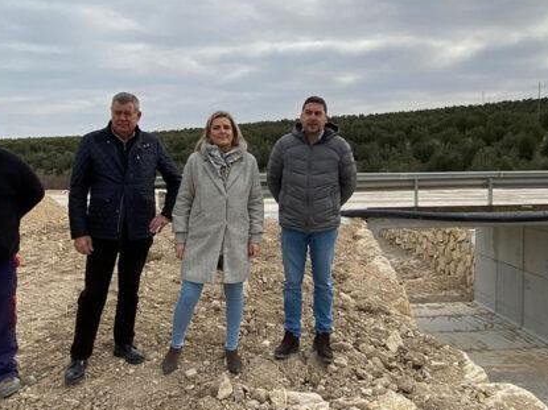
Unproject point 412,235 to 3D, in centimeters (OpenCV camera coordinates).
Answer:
(531, 116, 2350)

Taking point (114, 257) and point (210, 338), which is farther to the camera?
point (210, 338)

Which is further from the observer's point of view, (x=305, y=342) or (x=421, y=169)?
(x=421, y=169)

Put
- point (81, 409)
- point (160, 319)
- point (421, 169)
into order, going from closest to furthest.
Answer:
point (81, 409) → point (160, 319) → point (421, 169)

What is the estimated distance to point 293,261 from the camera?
4753 millimetres

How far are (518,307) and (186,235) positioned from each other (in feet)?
40.5

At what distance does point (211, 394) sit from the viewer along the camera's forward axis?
4.09 m

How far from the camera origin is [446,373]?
5.23 metres

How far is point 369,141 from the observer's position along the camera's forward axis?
3477cm

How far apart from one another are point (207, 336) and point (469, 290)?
14250mm

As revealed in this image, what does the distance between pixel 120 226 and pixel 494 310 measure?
44.6 ft

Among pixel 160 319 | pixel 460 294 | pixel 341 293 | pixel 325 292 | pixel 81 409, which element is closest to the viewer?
pixel 81 409

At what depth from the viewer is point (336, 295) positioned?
6.68 m

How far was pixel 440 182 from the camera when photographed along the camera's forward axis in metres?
12.6

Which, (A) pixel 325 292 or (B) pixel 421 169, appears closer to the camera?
(A) pixel 325 292

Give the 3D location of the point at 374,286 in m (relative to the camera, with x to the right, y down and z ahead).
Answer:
(1.22, 0.99, 7.44)

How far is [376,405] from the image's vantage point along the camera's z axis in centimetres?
422

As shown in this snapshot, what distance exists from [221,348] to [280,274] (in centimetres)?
239

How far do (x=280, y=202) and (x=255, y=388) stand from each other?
139 cm

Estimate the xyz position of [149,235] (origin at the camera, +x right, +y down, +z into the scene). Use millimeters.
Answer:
(-877, 214, 4330)

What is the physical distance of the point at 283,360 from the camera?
4735 millimetres

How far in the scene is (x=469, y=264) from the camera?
60.2ft

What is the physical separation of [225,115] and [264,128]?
136 feet
